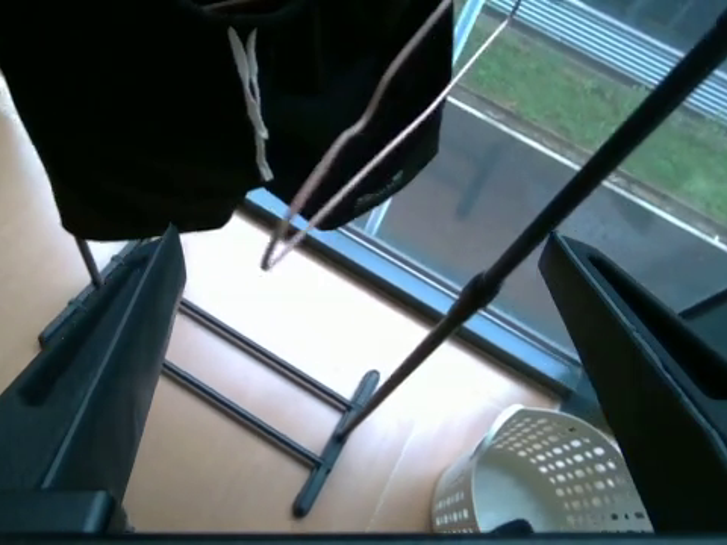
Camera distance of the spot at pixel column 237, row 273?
From the viewpoint of this photo, the spot at pixel column 237, row 273 is 138.0 cm away.
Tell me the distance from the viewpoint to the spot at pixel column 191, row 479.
The spot at pixel column 191, row 479 lies at roughly 110.5 cm from the camera.
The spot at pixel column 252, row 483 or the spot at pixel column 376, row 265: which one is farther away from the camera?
In this photo, of the spot at pixel column 252, row 483 and the spot at pixel column 376, row 265, the more distant one is the spot at pixel column 376, row 265.
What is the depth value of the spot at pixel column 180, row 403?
The camera is separated from the spot at pixel column 180, row 403 by 117.7 cm.
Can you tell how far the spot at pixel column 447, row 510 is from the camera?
From the viewpoint of this photo, the spot at pixel column 447, row 510 is 108.9 cm away.
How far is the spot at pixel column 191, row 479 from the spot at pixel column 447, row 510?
The distance separating the spot at pixel column 191, row 479 and the spot at pixel column 447, row 510 is roughly 58.6 cm.
